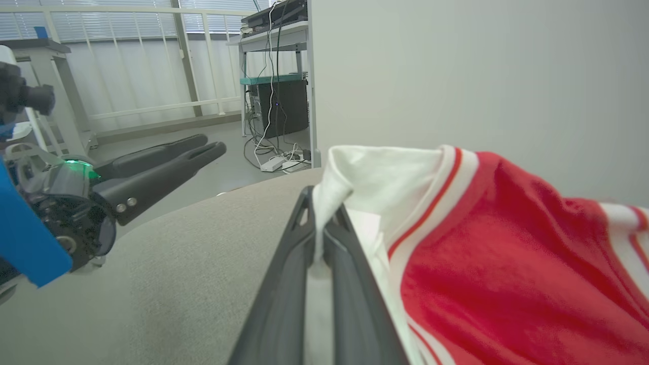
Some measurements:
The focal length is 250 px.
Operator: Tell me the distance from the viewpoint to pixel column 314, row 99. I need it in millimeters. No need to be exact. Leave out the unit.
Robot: 1061
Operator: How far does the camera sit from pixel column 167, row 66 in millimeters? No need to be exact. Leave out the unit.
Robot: 2302
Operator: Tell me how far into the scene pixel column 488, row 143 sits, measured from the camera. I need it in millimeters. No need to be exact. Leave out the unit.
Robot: 588
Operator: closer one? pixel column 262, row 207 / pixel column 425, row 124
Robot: pixel column 262, row 207
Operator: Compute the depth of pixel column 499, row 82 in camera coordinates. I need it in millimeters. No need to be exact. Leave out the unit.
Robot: 540
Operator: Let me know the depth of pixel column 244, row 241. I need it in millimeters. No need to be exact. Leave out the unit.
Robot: 355
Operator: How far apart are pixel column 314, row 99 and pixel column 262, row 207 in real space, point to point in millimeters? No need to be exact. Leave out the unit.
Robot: 738
